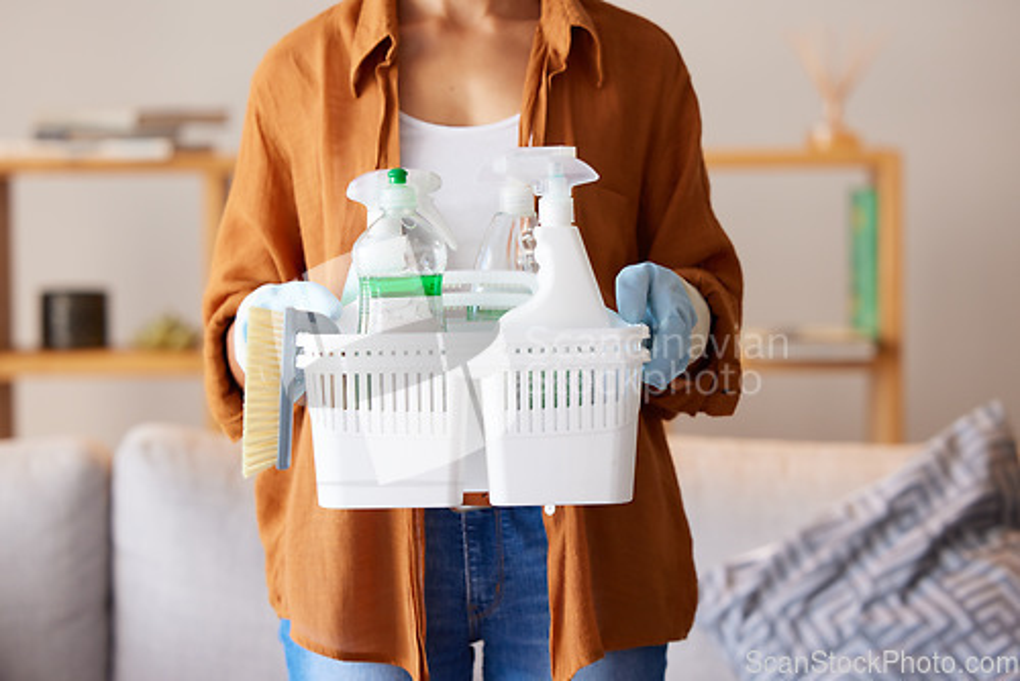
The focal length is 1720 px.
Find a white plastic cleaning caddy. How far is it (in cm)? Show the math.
Pixel: (488, 384)
Edge pixels: (321, 490), (602, 306)
Apparent size = √((602 − 321)² + (490 − 306)²) = 336 px
Real size ≈ 26.3 cm
Distance = focal length × real size / apparent size = 1720 × 26.3 / 336 = 134.6 cm
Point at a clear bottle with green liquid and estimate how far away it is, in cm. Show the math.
Pixel: (400, 253)
Edge pixels: (398, 168), (402, 331)
Apparent size = √((402 − 398)² + (331 − 168)²) = 163 px
Real size ≈ 12.8 cm
Distance = focal length × real size / apparent size = 1720 × 12.8 / 163 = 135.1 cm
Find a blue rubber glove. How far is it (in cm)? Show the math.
Pixel: (659, 317)
Edge pixels: (641, 264), (676, 376)
Apparent size = √((676 − 641)² + (376 − 264)²) = 117 px
Real size ≈ 9.7 cm
Distance = focal length × real size / apparent size = 1720 × 9.7 / 117 = 142.6 cm
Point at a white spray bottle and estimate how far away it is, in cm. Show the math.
Pixel: (557, 243)
Edge pixels: (547, 147), (564, 327)
Apparent size = √((564 − 547)² + (327 − 147)²) = 181 px
Real size ≈ 13.9 cm
Distance = focal length × real size / apparent size = 1720 × 13.9 / 181 = 132.1 cm
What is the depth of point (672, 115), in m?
1.614
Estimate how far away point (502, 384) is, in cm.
133.4
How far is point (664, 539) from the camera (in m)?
1.615
